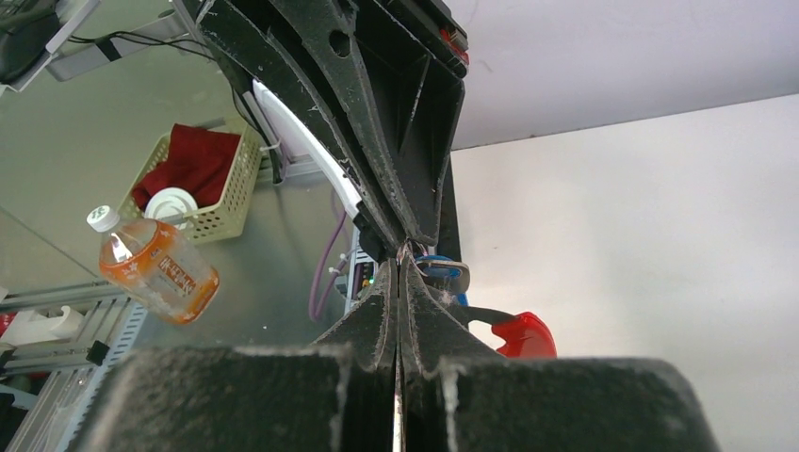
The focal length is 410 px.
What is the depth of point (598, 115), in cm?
74.6
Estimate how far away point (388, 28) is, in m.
0.159
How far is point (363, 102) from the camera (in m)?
0.146
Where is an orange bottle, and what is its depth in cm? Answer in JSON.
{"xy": [154, 264], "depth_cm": 51.9}
